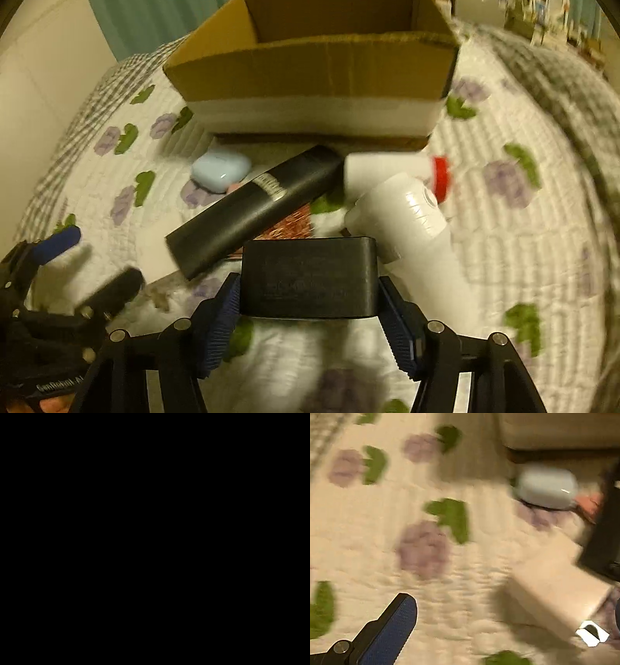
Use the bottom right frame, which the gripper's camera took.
depth reading for the pale blue case at x=548, y=488 - 17.9 centimeters.
farther from camera (the flat white box at x=560, y=595 vs the quilt at x=388, y=533) - The quilt.
Euclidean point x=339, y=464–point x=324, y=527 - 6.6 centimeters.
